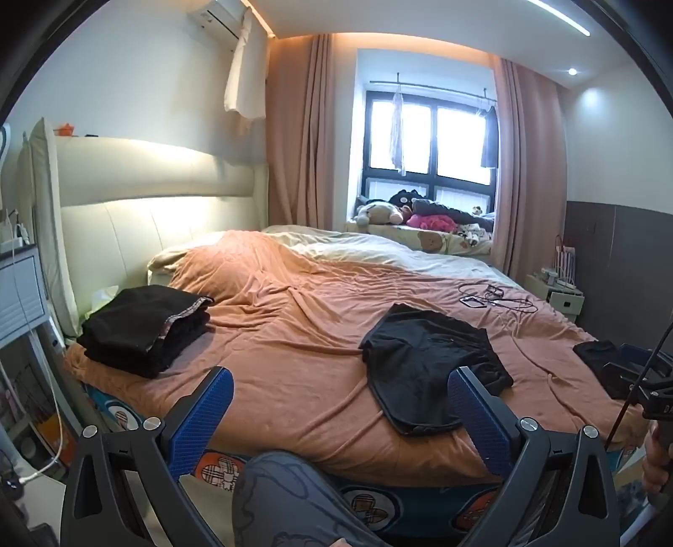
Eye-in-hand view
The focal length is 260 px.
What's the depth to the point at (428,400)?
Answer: Roughly 16.5 inches.
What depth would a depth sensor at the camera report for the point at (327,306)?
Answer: Depth: 32.5 inches.
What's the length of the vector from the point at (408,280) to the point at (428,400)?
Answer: It's about 31.7 inches.
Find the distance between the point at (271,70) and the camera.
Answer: I'd say 57.0 inches.
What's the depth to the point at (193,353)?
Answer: Its depth is about 20.7 inches.
